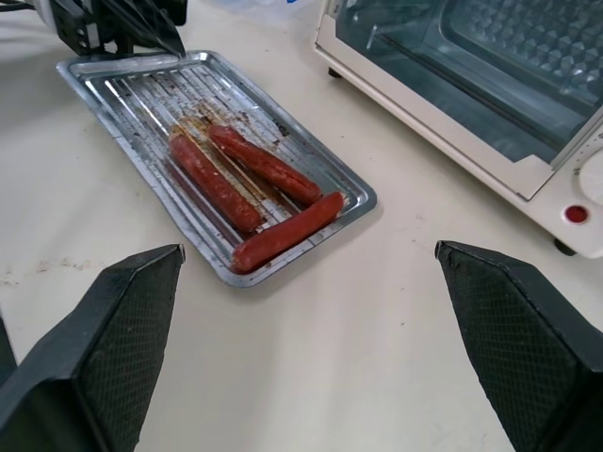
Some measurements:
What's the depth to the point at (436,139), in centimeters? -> 34.2cm
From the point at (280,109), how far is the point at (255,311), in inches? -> 7.5in
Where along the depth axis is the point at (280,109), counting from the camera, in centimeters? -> 33.5cm
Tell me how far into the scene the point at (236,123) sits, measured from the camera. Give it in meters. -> 0.324m
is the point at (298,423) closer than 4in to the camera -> no
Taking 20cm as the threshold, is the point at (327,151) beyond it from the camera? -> yes
